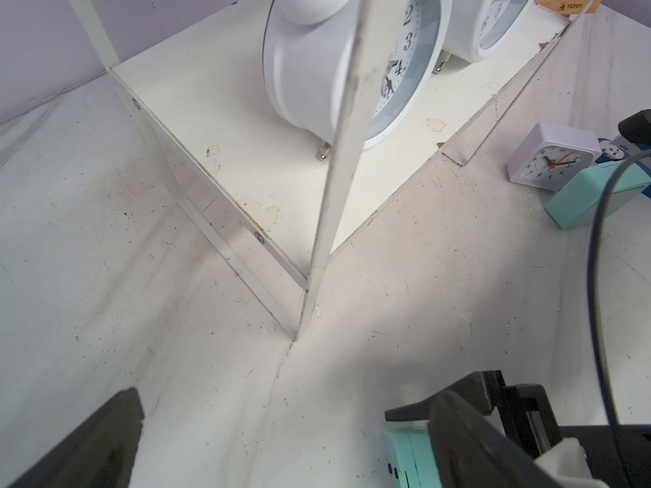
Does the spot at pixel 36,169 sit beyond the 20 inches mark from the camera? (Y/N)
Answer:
N.
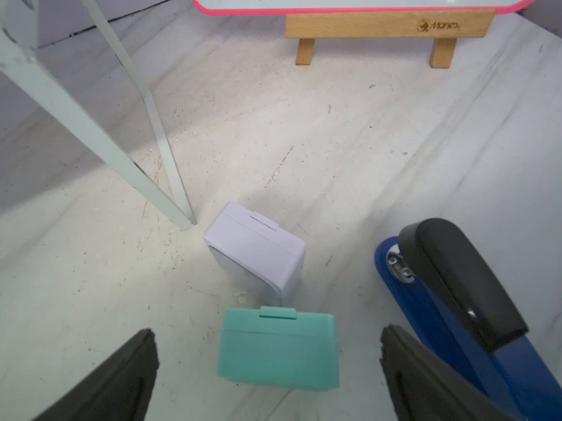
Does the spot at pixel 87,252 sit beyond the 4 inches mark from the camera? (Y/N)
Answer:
Y.
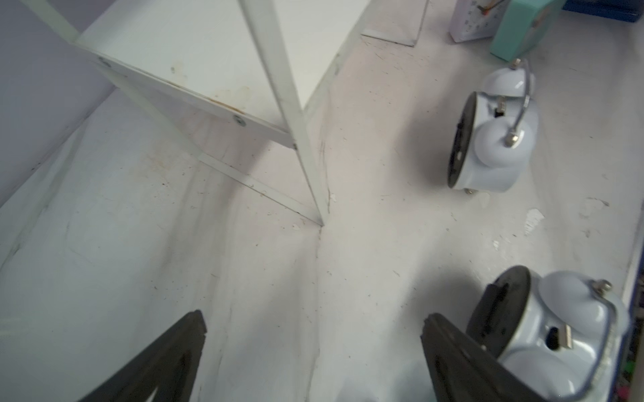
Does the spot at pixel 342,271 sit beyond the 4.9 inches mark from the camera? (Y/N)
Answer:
Y.
